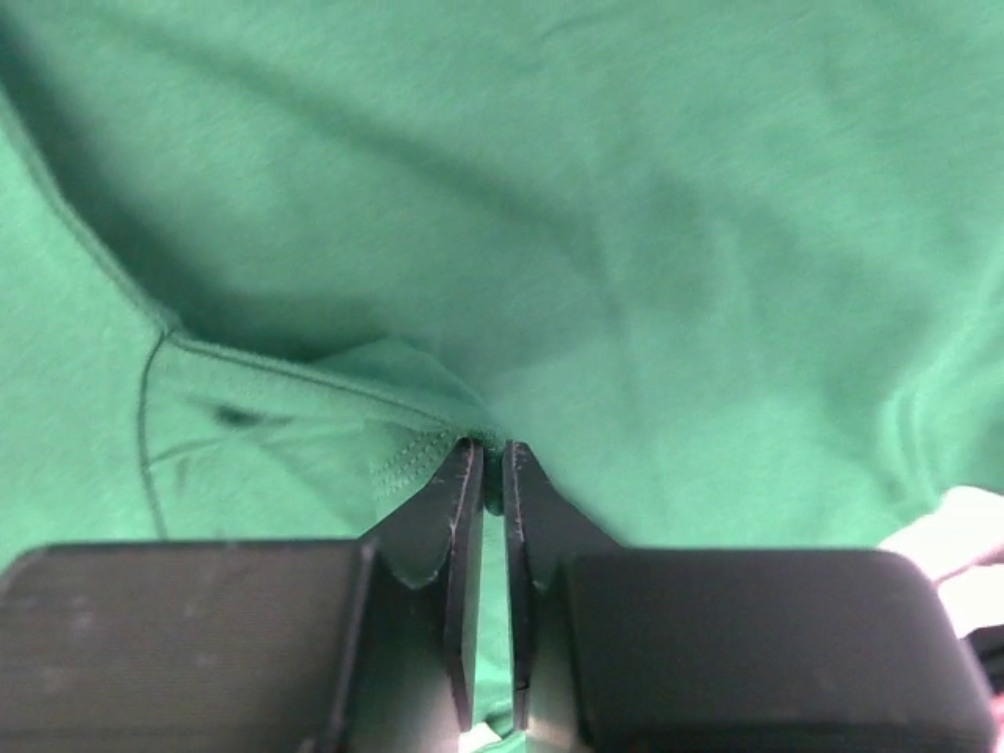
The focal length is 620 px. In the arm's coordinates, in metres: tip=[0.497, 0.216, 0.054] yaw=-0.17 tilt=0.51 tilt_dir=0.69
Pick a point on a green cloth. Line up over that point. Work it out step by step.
Green cloth: at (675, 243)
Going straight down, the gripper lands at: (487, 440)
Offset right in the image ≈ 0.064 m
Offset up in the image ≈ 0.037 m
Image right, in the arm's axes = (cos(yaw), sin(yaw)) = (cos(-0.17), sin(-0.17)) = (0.986, -0.169)
Image up, in the arm's axes = (-sin(yaw), cos(yaw)) = (0.169, 0.986)
Move = offset right × image right + offset up × image up = 0.064 × (0.986, -0.169) + 0.037 × (0.169, 0.986) = (0.069, 0.026) m
New position = tip + move = (0.497, 0.216) + (0.069, 0.026) = (0.566, 0.242) m
Distance to move = √(0.069² + 0.026²) = 0.074 m
Lined up before moving (within 0.02 m)? 0.074 ≥ 0.02, so no
